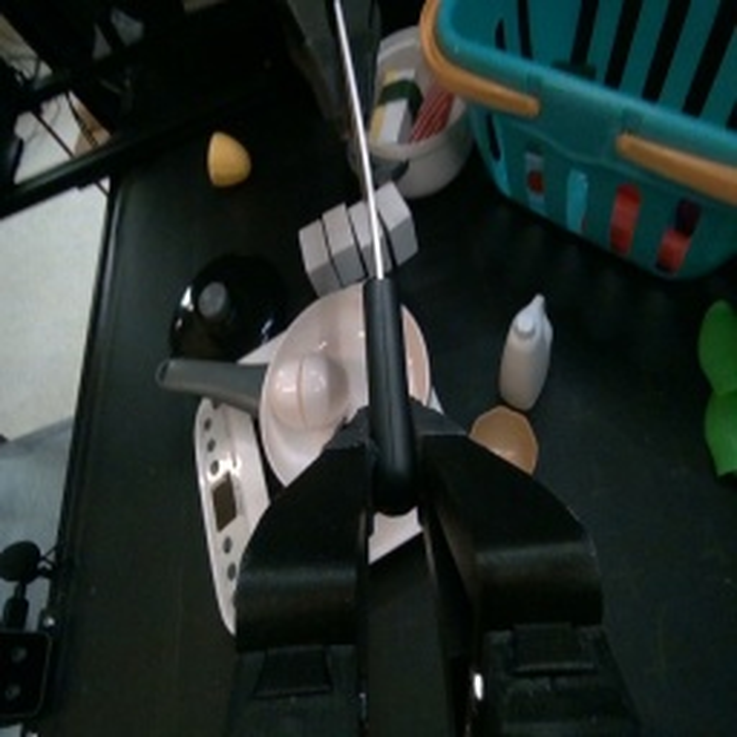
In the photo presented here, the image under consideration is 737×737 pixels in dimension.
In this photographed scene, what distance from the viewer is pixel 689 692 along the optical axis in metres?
0.24

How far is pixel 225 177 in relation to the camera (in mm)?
488

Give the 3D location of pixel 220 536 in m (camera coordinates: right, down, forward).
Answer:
(-0.106, 0.090, 0.319)

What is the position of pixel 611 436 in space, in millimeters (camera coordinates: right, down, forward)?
(162, 35, 302)

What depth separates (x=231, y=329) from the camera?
39.5 centimetres

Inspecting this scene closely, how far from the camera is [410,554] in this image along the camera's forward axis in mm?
302

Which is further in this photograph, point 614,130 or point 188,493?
point 188,493

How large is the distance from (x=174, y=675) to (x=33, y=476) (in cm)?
36.7

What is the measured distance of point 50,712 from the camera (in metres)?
0.32

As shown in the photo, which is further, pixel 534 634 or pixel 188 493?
pixel 188 493

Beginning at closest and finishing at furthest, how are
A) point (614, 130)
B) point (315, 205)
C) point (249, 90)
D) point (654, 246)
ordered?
point (614, 130)
point (654, 246)
point (315, 205)
point (249, 90)

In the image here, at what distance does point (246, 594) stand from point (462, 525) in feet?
0.13

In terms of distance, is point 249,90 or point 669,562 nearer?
point 669,562

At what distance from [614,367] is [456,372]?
11.1 cm

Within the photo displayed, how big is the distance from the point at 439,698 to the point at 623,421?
181 millimetres

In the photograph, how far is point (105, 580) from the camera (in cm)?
34.9

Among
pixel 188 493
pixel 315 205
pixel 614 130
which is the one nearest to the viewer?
pixel 614 130

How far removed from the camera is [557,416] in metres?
0.32

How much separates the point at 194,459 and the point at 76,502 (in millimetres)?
110

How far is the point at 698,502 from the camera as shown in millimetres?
275

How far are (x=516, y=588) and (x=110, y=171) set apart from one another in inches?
25.28

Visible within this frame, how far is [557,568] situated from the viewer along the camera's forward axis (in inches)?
2.86

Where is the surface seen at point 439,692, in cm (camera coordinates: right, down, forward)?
(4.0, 14.5, 26.7)
